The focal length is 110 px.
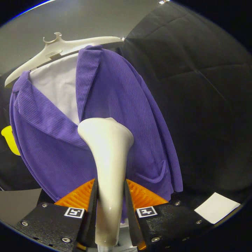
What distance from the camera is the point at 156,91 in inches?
30.38

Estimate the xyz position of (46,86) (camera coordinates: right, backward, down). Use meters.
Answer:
(-0.170, -0.193, -0.104)

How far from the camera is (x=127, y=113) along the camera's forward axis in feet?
0.732

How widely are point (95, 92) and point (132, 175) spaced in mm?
213

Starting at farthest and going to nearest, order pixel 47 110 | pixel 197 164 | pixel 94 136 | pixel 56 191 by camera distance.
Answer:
pixel 197 164 → pixel 56 191 → pixel 47 110 → pixel 94 136

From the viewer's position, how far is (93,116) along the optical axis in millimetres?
218

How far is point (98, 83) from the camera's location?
21.2cm

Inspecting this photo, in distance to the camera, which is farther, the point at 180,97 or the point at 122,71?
the point at 180,97

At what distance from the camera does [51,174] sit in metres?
0.203

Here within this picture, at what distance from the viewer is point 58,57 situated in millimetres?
201

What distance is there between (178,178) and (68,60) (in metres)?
0.446

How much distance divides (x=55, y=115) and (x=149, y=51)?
0.839 metres

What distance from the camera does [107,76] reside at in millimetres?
212

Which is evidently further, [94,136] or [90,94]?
[90,94]

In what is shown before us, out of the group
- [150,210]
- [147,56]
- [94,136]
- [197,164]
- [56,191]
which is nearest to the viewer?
[150,210]

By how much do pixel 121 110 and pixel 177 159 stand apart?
19.2cm

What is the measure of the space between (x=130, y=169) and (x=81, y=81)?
232 millimetres

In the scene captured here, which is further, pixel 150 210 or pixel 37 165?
pixel 37 165

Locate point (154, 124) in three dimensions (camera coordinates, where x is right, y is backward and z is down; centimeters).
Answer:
(5.8, -23.2, -0.4)

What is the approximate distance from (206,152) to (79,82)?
72.8 cm

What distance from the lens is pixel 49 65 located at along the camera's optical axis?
7.36 inches

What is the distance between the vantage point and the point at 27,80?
6.49 inches

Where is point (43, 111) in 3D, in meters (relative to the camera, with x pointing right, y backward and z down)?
(-0.157, -0.179, -0.035)
